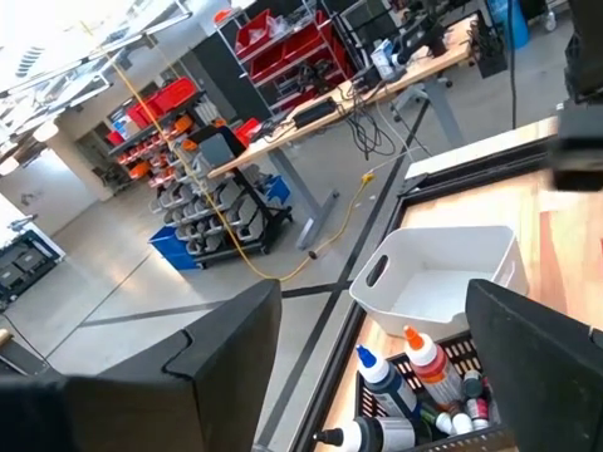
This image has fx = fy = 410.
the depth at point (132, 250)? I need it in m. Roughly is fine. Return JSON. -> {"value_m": 5.3}
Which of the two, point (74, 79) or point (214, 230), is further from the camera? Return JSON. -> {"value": "point (74, 79)"}
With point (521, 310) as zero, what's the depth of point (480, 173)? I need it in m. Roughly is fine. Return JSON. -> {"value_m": 0.6}
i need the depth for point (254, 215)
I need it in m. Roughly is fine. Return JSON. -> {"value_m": 3.3}
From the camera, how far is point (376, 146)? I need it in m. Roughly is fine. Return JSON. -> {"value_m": 3.5}
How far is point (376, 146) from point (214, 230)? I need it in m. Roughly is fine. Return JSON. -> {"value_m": 1.5}
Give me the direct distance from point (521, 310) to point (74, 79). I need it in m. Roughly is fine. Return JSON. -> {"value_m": 6.1}
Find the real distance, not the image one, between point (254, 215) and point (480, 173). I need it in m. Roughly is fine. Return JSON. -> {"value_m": 2.7}
